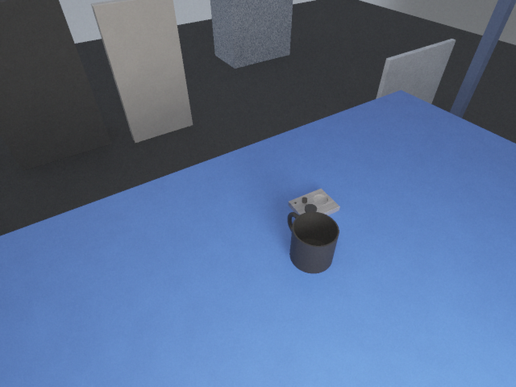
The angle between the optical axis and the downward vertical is 47°.
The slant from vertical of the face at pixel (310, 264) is 0°.
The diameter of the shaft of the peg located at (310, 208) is 29 millimeters.
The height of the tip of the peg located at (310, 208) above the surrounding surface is 6 millimeters.
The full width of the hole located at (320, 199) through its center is 36 millimeters.
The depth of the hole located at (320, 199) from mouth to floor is 6 millimeters.
